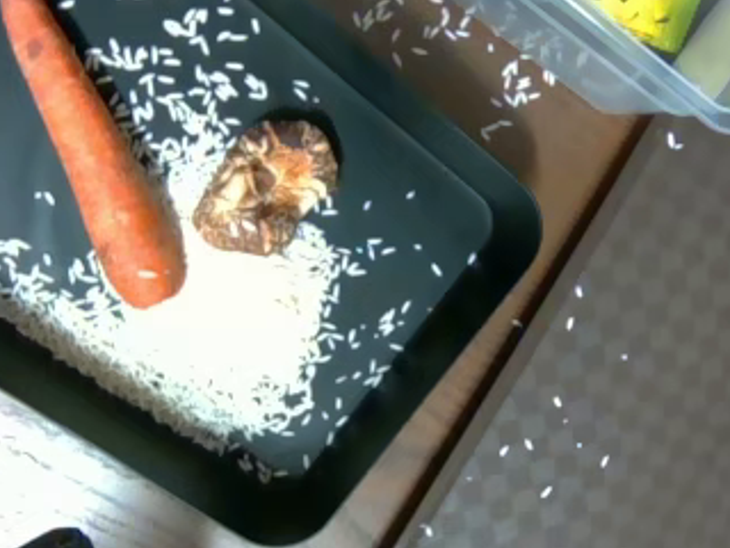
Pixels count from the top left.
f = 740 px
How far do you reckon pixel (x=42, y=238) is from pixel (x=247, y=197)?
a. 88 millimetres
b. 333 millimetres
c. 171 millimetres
a. 88 millimetres
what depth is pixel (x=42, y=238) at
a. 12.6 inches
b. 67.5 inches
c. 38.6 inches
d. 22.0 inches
a. 12.6 inches
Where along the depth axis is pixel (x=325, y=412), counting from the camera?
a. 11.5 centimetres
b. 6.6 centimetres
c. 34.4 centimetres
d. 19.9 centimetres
c. 34.4 centimetres
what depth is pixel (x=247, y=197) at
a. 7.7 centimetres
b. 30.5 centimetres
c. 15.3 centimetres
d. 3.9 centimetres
b. 30.5 centimetres
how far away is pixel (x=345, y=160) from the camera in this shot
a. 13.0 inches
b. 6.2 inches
a. 13.0 inches
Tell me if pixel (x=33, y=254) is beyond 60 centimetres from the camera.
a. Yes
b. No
b. No
